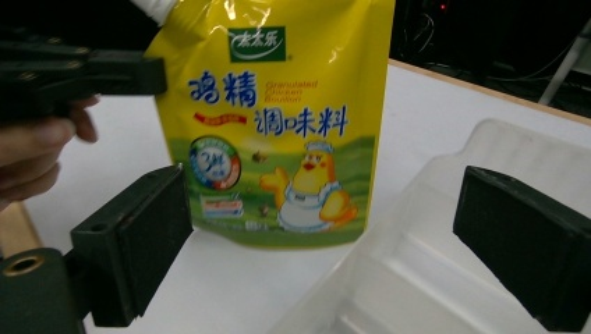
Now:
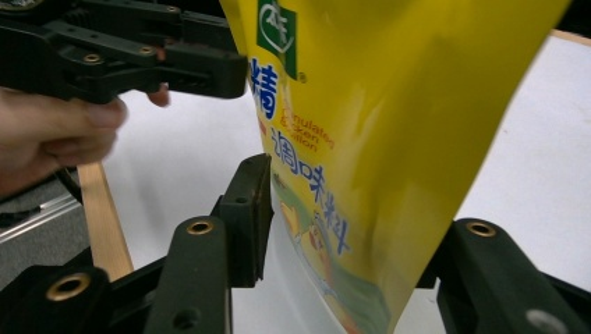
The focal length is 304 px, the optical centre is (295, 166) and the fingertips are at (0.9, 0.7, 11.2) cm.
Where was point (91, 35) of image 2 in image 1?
[17, 65]
